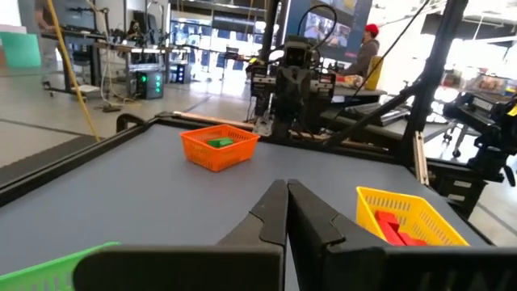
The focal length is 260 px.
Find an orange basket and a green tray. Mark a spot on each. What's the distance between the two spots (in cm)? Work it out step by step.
Orange basket: pixel (216, 158), depth ≈ 51.7 cm
Green tray: pixel (47, 277), depth ≈ 21.3 cm
Difference in the image plane ≈ 12.2 cm
Depth difference = 51.7 − 21.3 = 30.4 cm
Total distance = √(difference in the image plane² + depth difference²) = √(12.2² + 30.4²) = 32.8 cm
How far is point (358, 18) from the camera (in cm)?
138.1
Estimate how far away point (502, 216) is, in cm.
232.5
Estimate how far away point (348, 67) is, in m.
1.434
